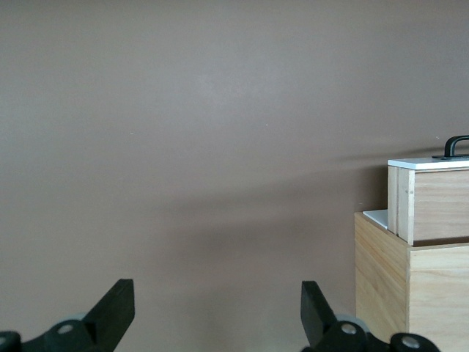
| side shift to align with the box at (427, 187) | Right 11.8 in |
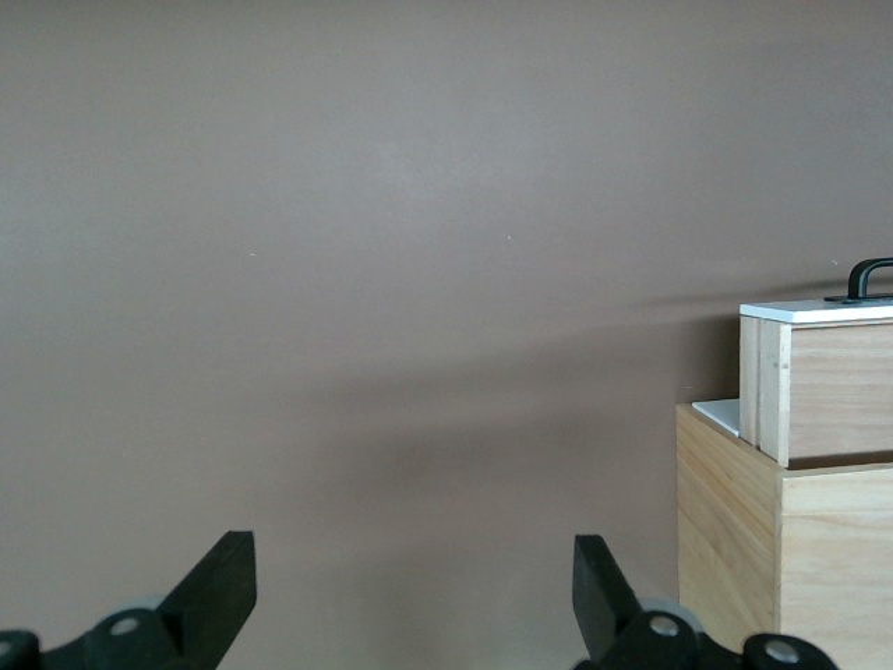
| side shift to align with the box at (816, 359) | Right 11.8 in |
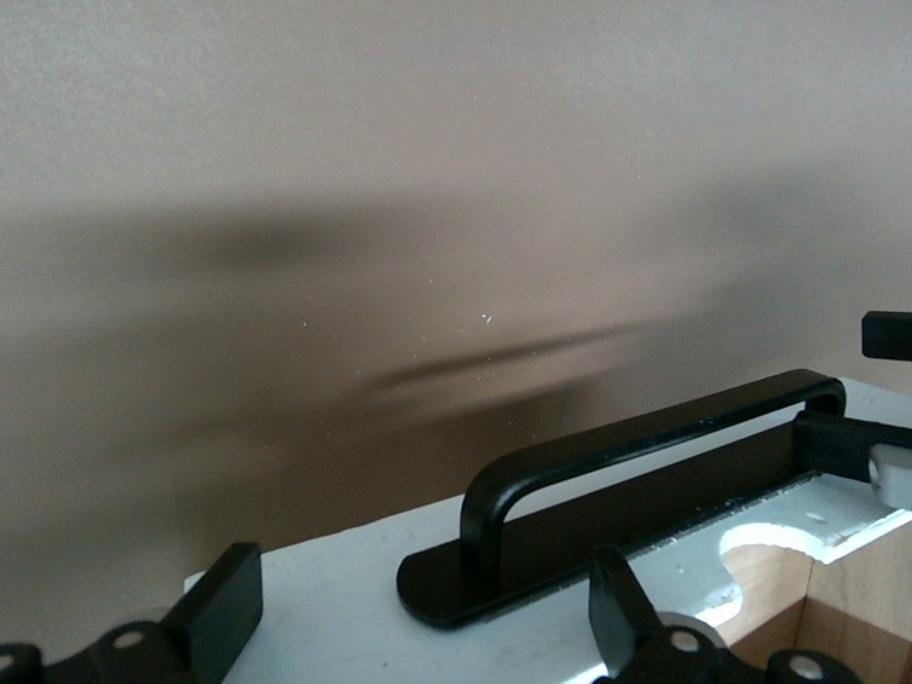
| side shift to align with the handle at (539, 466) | Right 1.4 in |
